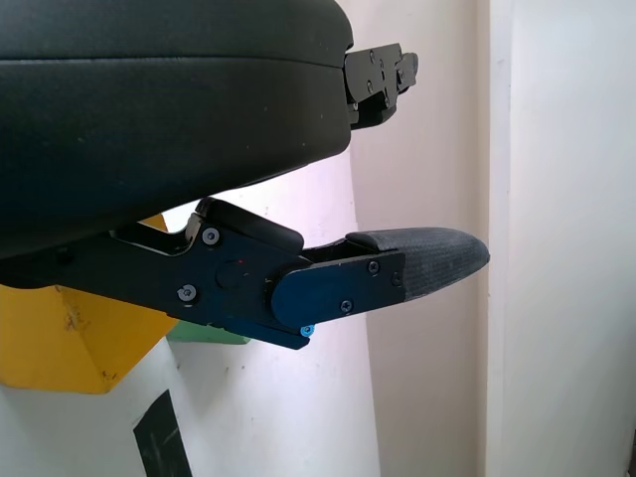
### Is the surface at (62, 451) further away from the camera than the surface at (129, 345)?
Yes.

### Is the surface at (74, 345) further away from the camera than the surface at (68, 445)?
No.

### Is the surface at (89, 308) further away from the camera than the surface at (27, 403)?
No.

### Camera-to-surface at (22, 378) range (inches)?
4.7 inches.

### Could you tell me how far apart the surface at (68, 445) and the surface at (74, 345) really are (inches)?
2.7 inches.

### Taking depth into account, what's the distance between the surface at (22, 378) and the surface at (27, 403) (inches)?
0.9 inches.

